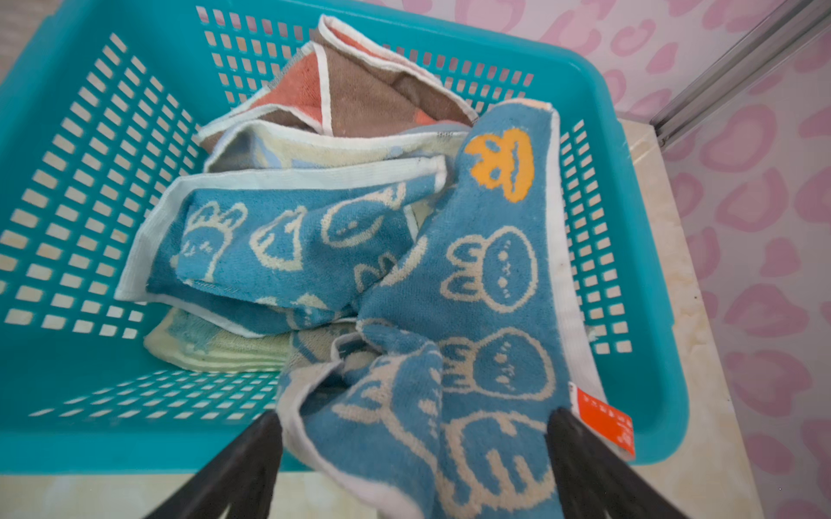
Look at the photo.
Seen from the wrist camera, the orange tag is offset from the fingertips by 8.6 centimetres to the right.
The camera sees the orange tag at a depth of 12.9 centimetres.
